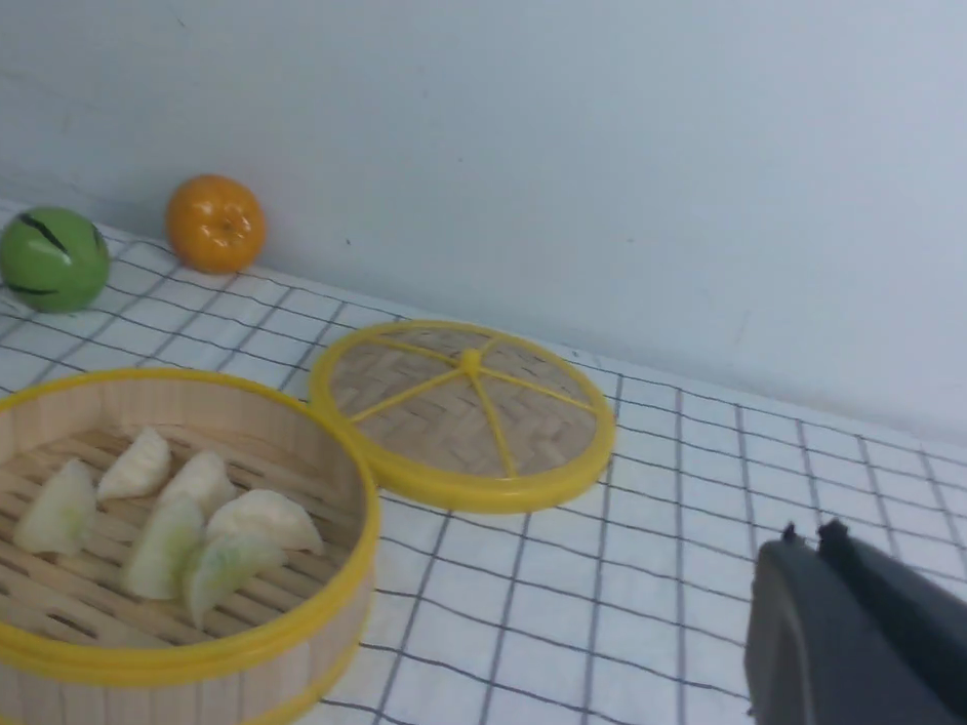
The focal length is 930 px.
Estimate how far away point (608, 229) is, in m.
0.782
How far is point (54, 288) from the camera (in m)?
0.692
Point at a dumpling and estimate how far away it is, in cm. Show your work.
Pixel: (263, 514)
Opposite edges: (218, 511), (314, 525)
Size in pixels = √((314 − 218)² + (525 − 511)²) = 97 px
True size ≈ 5.0 cm
Distance from the camera = focal length × true size / size in pixels = 930 × 5.0 / 97 = 47.9 cm
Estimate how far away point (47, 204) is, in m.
0.894
